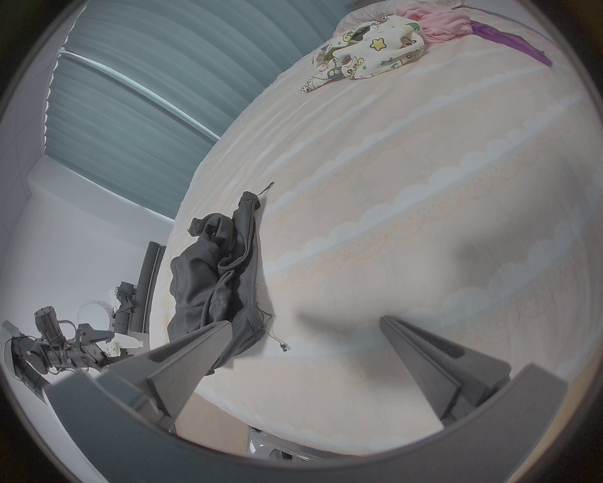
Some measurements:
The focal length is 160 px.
**Question:** distance from camera to the spot at pixel (255, 258) (centimetres)?
**Answer:** 18.3

**Question:** Need depth of the spot at pixel (177, 135) from the camera. I need it in centimetres.
**Answer:** 119.7

**Question:** camera to the spot at pixel (346, 321) distance pls
I need it in centimetres.
**Answer:** 10.0

**Question:** What is the true 3D distance from the spot at pixel (419, 149) to the spot at pixel (346, 321) (centimetres)?
**Answer:** 14.5

